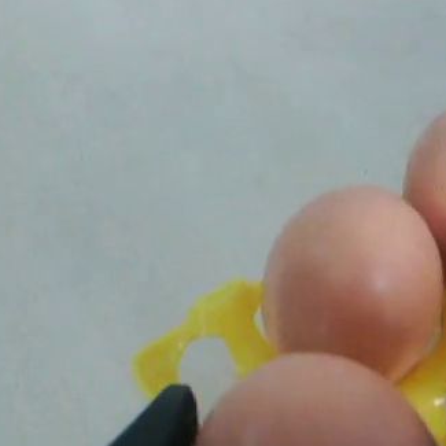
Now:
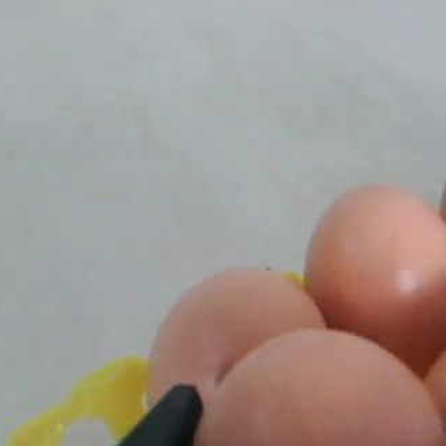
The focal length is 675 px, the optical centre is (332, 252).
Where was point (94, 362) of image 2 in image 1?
[205, 290]
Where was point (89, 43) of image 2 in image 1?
out of view
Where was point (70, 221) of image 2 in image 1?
[171, 163]
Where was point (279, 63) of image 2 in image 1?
[358, 0]
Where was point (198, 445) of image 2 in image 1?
on the gripper
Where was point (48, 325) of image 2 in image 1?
[161, 258]
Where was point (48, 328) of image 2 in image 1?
[161, 261]
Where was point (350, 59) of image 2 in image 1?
out of view
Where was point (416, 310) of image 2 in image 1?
out of view
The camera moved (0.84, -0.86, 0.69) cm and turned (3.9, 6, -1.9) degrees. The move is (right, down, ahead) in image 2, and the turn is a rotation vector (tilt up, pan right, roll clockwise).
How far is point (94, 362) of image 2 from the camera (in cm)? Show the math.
In image 1: (205, 290)
Lens distortion: small
Corrected for the turn = (205, 290) rotated by (-3.9, -6, 1.9) degrees = (127, 332)
Disparity in x = 127 - 94 = 33 px
Pixels from centre = 127 - 332 = -205 px
Depth = (focal length * move right - pixels from centre * move ahead) / disparity = (675 * 0.84 - (-205) * 0.69) / 33 = (567 - (-141.45)) / 33 = 708.45 / 33 = 21.5 cm
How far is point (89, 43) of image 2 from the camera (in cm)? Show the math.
In image 1: out of view, so can't triangulate
Depth by eye ~ 38.8 cm
